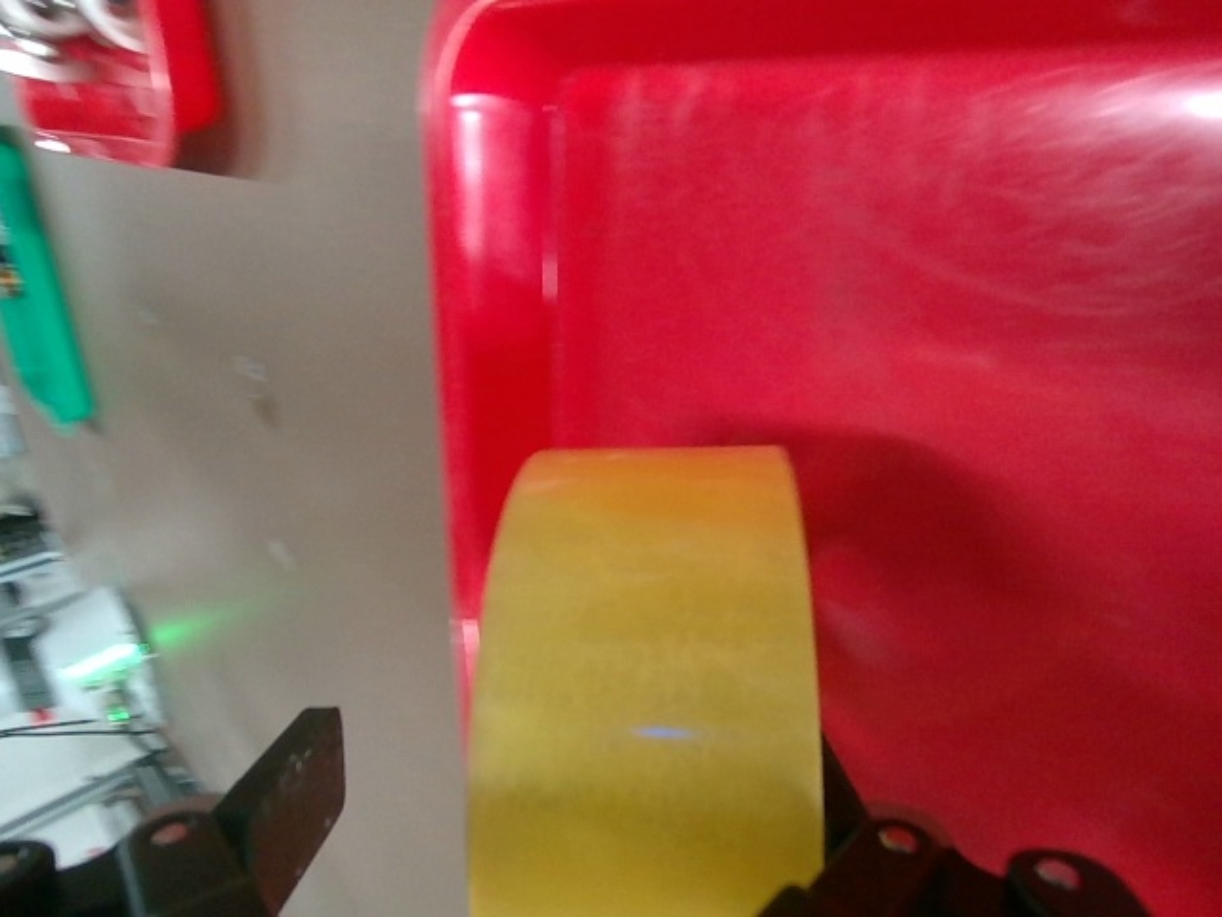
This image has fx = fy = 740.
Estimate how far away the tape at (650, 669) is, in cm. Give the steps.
Actual size: about 5.5 cm
Opposite edges: (476, 682), (816, 682)
Apparent size = 816 - 476 = 340 px
Distance = focal length * actual size / apparent size = 740 * 5.5 / 340 = 12.0 cm
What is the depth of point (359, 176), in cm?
29.5
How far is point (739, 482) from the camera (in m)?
0.147
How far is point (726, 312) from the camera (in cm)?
18.6
